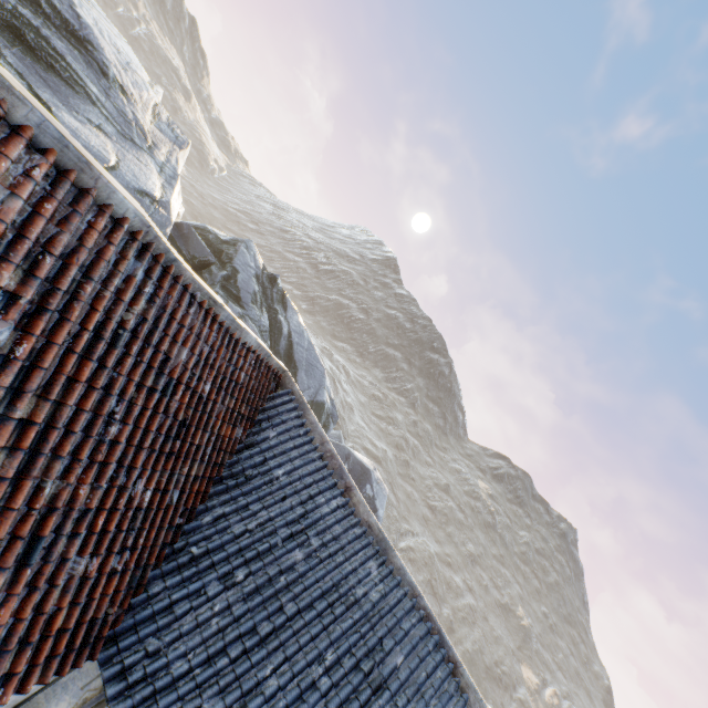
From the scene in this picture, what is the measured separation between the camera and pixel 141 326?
3828 millimetres

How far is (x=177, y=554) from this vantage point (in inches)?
190

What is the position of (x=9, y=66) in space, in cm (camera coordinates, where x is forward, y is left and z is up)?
(1140, 1110, 924)

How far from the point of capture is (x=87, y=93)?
13.9 metres

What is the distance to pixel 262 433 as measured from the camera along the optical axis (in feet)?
21.6

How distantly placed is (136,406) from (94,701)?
3970 millimetres

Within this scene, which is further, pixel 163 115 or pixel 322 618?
pixel 163 115

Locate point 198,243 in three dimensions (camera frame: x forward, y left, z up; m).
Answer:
(20.39, 8.95, 6.34)

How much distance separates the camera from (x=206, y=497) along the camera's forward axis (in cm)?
545

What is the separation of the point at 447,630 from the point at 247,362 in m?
47.7

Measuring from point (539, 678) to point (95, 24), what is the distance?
81.6 meters

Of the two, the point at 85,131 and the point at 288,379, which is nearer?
the point at 288,379

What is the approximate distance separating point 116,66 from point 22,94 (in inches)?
732

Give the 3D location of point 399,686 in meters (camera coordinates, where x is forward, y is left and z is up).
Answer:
(4.83, -0.63, -4.54)

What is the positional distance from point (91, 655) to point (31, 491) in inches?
88.4

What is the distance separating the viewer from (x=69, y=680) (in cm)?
466

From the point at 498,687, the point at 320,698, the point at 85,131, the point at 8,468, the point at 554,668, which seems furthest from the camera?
the point at 554,668

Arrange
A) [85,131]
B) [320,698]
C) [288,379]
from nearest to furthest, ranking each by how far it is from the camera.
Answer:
[320,698]
[288,379]
[85,131]

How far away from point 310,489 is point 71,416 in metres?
3.93

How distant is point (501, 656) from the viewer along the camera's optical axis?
1839 inches

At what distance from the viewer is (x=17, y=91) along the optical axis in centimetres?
246

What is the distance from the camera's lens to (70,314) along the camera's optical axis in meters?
3.07

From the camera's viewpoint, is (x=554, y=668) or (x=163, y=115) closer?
(x=163, y=115)
